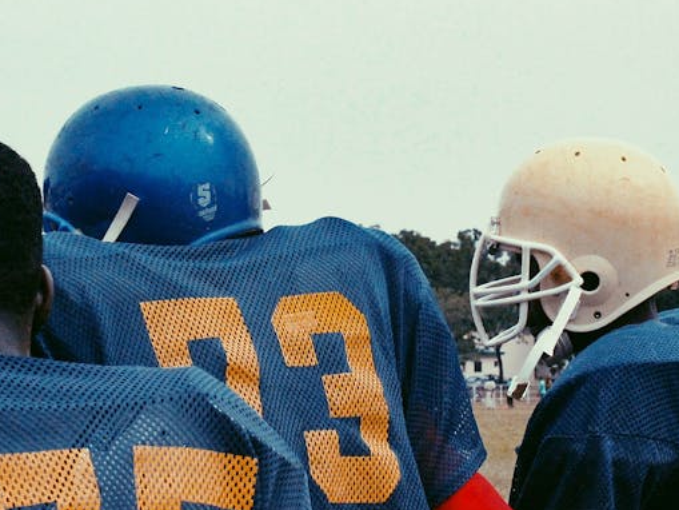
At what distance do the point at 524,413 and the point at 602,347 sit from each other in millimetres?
41584

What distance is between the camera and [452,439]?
2.52 m

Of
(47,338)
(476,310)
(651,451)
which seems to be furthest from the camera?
(476,310)

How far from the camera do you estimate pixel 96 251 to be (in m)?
2.32

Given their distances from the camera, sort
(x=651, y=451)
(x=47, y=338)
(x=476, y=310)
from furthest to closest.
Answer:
(x=476, y=310)
(x=651, y=451)
(x=47, y=338)

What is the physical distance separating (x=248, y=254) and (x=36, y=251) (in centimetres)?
66

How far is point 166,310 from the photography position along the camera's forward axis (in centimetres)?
229

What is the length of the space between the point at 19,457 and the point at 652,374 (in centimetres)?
186

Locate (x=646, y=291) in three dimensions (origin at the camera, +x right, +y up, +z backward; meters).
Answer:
(0.84, -0.10, -3.61)

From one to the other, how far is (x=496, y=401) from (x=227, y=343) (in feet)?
183

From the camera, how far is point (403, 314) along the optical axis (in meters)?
2.54

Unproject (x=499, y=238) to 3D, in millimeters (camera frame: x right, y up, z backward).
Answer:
(451, 46, -3679)

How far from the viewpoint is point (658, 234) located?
3676 mm

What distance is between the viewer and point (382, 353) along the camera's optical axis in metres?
2.45

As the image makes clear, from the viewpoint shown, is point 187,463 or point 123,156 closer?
point 187,463

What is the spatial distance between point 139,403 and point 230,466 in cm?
17

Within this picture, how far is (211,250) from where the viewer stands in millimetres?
2450

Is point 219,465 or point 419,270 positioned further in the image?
point 419,270

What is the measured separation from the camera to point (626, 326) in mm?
3485

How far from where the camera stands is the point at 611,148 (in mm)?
3732

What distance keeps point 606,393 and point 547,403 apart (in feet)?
0.50

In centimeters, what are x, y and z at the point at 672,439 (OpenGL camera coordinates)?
(78, -44, -307)

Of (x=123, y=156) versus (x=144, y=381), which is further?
(x=123, y=156)
